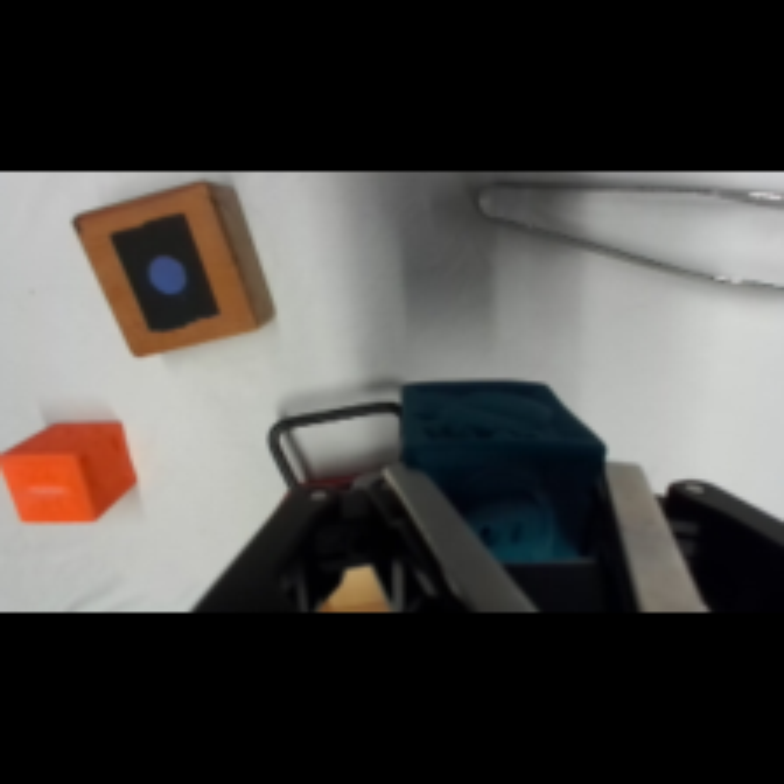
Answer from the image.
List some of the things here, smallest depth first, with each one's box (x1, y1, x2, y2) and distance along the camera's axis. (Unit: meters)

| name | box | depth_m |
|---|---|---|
| wooden block | [74, 182, 273, 357] | 0.253 |
| light wooden block | [74, 182, 273, 357] | 0.255 |
| metal tongs | [480, 182, 784, 290] | 0.265 |
| orange cube | [0, 424, 136, 525] | 0.288 |
| black wire handle object | [270, 402, 402, 490] | 0.296 |

